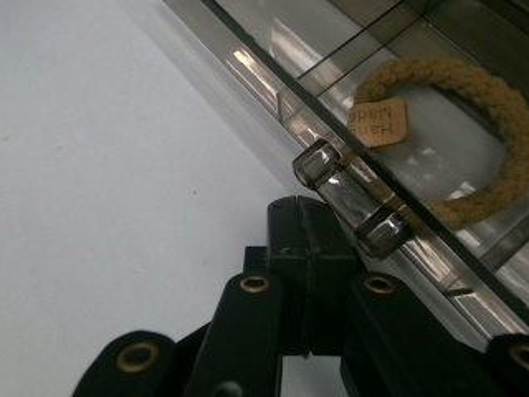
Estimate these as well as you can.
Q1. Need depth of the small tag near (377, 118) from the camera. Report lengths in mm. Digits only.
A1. 93

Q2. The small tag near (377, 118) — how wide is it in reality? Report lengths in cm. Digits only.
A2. 1.4

